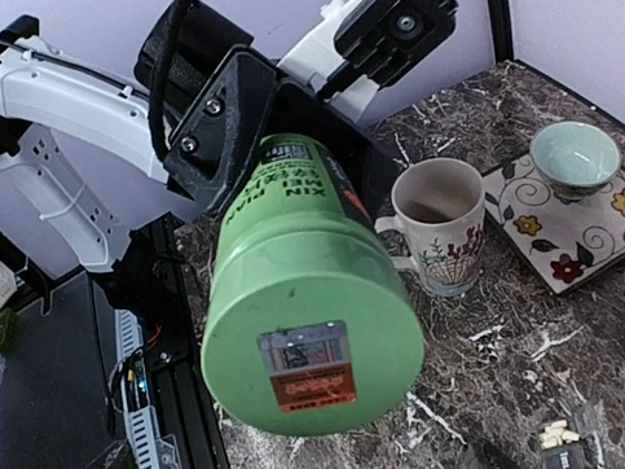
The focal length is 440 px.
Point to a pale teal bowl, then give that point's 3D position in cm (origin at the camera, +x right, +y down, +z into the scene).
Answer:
[576,156], at (34.3, -10.3, 50.2)

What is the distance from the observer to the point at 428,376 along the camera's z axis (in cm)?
44.1

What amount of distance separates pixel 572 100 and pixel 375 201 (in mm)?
638

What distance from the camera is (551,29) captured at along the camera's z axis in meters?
0.64

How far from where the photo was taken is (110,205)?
28.55 inches

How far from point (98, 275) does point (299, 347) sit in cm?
48.6

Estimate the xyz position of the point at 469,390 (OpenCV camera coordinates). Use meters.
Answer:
(0.161, 0.158, 0.415)

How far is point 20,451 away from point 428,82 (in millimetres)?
952

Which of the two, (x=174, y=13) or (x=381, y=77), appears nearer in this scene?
(x=174, y=13)

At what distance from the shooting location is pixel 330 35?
0.20m

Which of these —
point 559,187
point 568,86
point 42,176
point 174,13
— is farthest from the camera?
point 568,86

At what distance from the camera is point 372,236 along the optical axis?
107mm

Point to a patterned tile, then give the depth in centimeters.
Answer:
(570, 222), 48.6 centimeters

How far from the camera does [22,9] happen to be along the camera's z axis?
1.536 ft

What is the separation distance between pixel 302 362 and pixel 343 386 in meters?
0.01

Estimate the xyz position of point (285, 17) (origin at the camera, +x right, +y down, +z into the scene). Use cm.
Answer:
(-4.0, -33.3, 62.7)

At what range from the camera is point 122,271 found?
498 millimetres

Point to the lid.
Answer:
(312,334)

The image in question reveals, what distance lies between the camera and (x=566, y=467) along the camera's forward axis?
1.025 feet

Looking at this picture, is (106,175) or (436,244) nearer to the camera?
(436,244)
